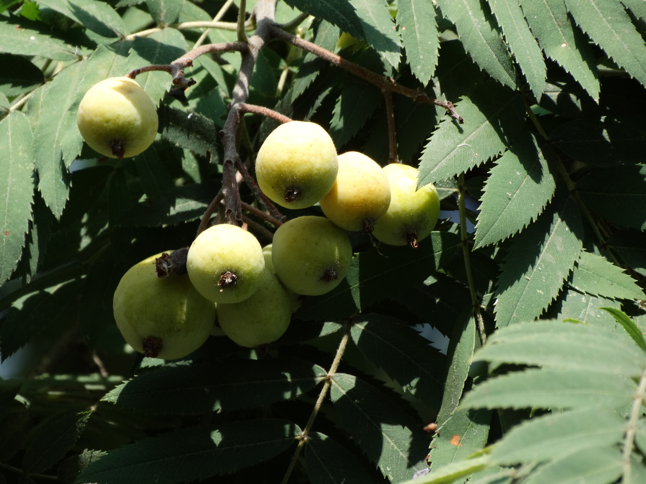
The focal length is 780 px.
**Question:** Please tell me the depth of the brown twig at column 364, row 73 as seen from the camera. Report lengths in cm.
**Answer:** 23.2 cm

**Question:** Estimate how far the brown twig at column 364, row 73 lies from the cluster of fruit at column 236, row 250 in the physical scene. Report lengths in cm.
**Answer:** 7.5 cm

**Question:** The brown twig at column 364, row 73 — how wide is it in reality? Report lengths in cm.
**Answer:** 0.3 cm

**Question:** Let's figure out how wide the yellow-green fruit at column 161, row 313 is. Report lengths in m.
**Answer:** 0.026 m

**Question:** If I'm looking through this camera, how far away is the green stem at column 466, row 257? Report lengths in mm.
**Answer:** 224 mm

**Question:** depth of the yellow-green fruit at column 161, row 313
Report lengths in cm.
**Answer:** 19.5 cm

